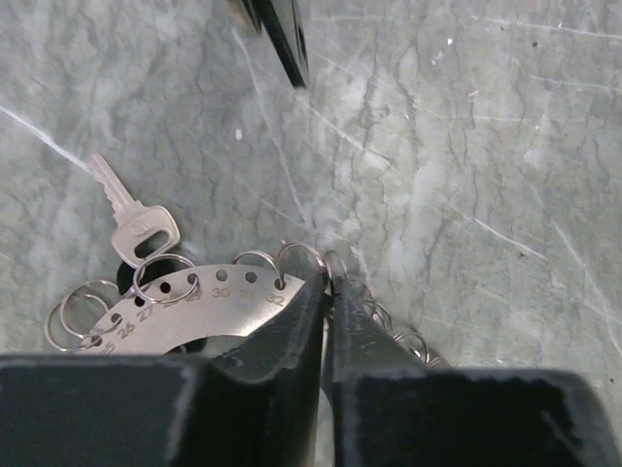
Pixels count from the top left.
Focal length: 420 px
depth to the surface at [287, 179] (cm) = 17.3
real distance the surface at [451, 133] to the surface at [491, 95] (cm) = 2.3
depth to the surface at [401, 178] (cm) = 16.7
farther from camera (the surface at [341, 141] vs the surface at [337, 364]) = surface at [341, 141]
